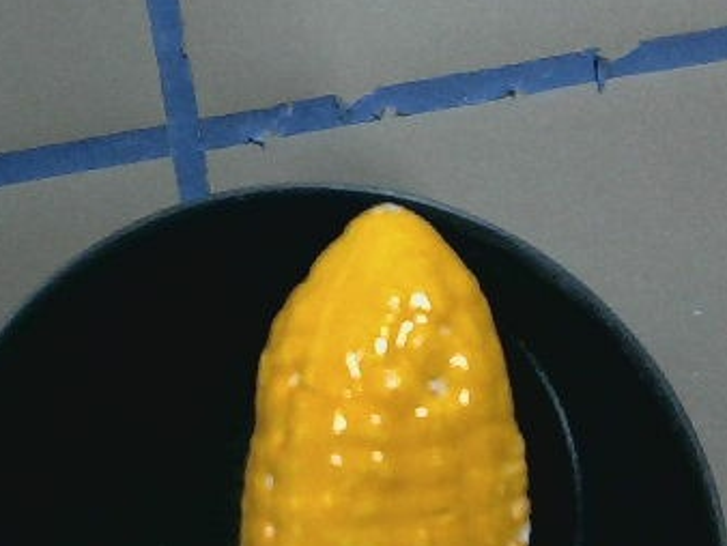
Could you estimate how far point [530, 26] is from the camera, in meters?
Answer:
0.302 m
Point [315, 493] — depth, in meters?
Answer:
0.190 m
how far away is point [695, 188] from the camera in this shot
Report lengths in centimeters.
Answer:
30.3 cm
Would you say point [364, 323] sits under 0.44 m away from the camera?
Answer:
yes
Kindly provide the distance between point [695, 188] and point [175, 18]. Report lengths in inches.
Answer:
6.5 in
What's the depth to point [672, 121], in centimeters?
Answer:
30.3 cm
